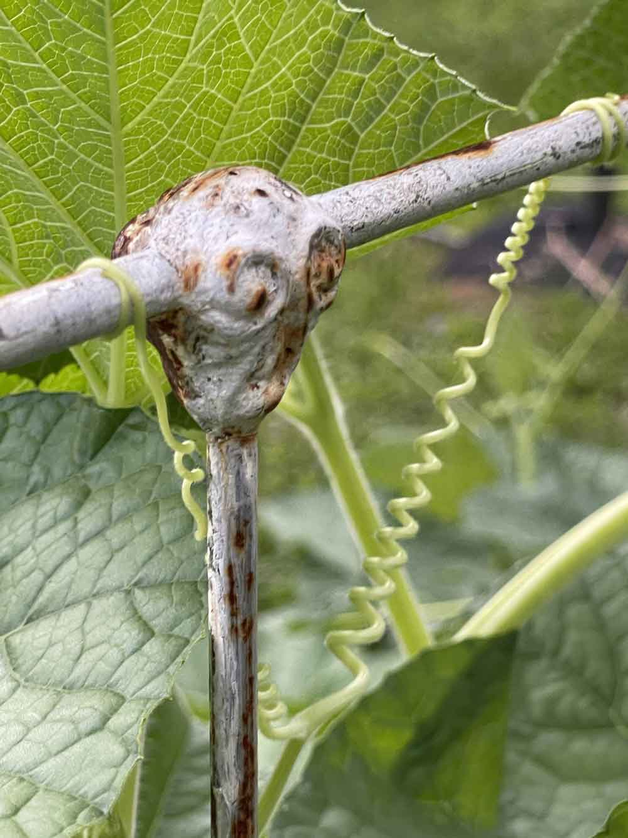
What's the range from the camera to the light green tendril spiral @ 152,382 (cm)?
23.3 cm
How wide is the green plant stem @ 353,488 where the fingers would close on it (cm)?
0.6 cm
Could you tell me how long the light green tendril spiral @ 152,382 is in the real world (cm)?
3.7 cm
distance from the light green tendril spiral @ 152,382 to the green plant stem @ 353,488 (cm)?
10.1 cm
